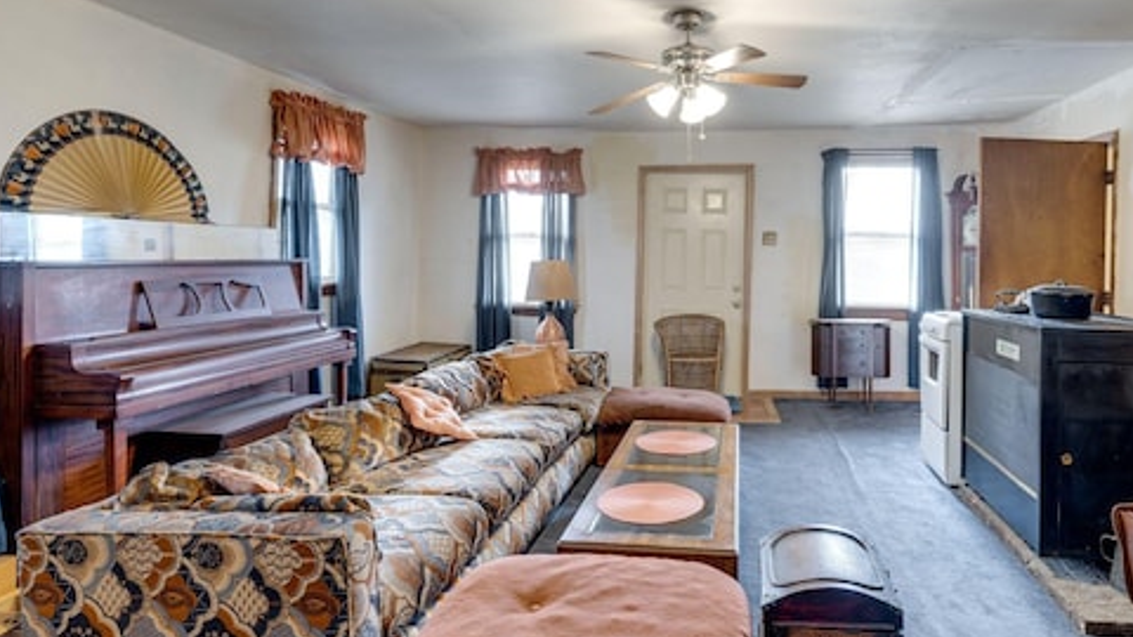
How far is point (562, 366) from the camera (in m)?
4.580
